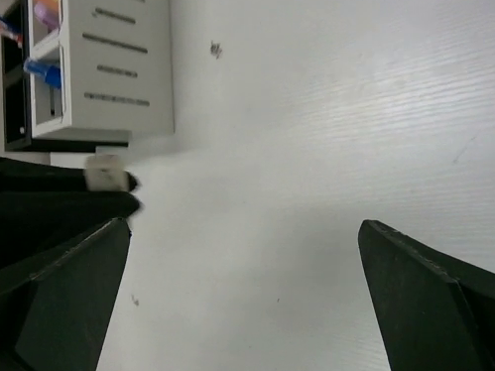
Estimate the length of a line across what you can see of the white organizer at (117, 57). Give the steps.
Actual span ≈ 16.0 cm
Opposite edges: (29, 44), (169, 40)
Apparent span = √((169 − 29)² + (44 − 40)²) = 140 px
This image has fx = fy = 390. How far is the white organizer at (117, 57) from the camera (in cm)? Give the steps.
Distance = focal length × actual span ÷ apparent span = 390 × 16.0 ÷ 140 = 44.6 cm
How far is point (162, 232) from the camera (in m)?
0.497
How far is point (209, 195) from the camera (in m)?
0.434
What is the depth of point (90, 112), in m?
0.400
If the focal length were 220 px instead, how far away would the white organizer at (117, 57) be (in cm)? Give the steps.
Distance = focal length × actual span ÷ apparent span = 220 × 16.0 ÷ 140 = 25.1 cm
